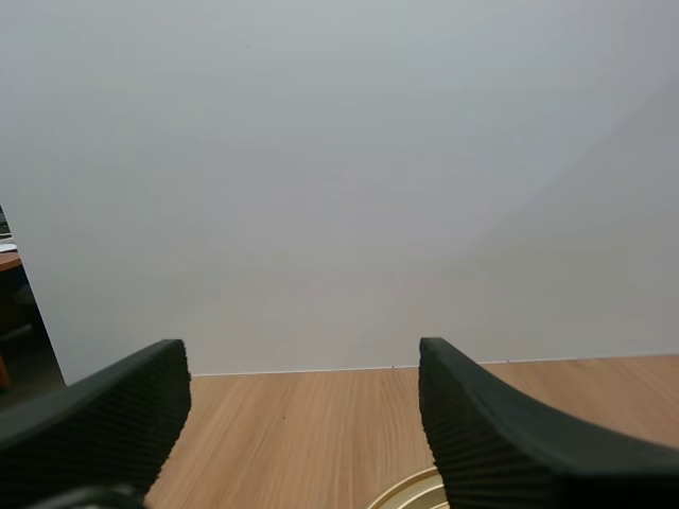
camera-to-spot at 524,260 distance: 18.1 in
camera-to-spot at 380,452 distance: 14.5 in
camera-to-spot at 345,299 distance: 19.3 in
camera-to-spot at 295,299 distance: 19.5 in
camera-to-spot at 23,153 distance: 18.2 in
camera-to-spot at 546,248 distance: 17.8 in
